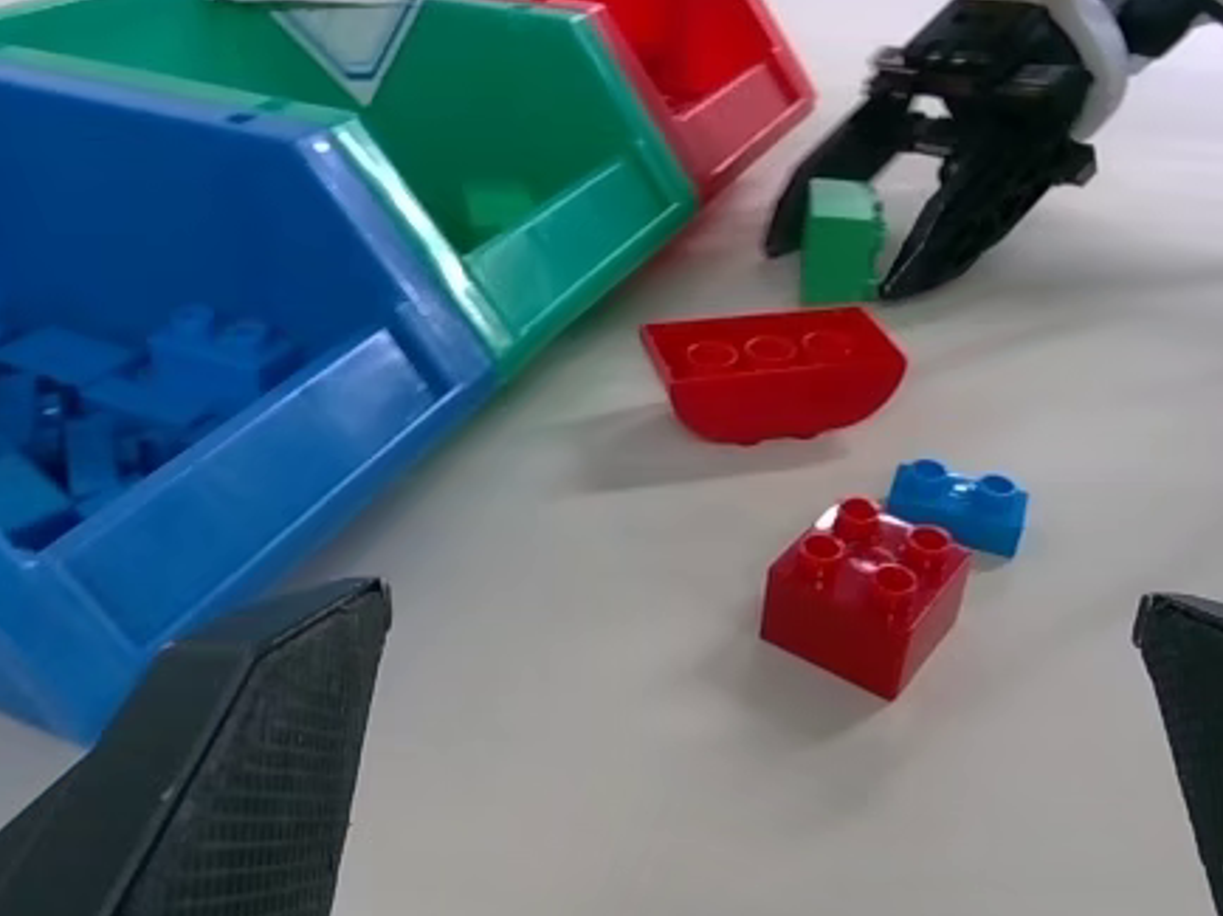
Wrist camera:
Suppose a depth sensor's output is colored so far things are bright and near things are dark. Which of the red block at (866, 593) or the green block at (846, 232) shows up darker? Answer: the red block
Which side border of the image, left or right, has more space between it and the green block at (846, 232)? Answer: left
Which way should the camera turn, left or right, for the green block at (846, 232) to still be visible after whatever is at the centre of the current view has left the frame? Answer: right
